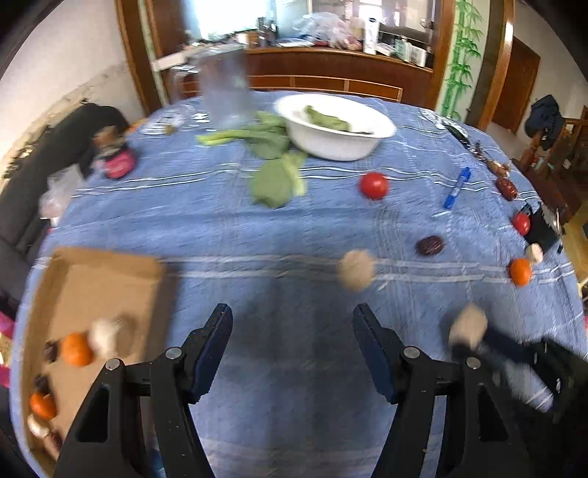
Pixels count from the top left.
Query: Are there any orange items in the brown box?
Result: Yes, there are.
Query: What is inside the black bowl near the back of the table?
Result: The bowl is white, and it has something green and leafy-looking in it.
Query: Tell me which of pixel (264, 295) and pixel (230, 137) is more distant from the lens.
Result: pixel (230, 137)
Query: What's the straight distance from the cardboard tray at pixel (110, 279) over to pixel (281, 61)?
Result: 83.2 cm
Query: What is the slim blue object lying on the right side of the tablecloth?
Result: It looks like a pen or marker
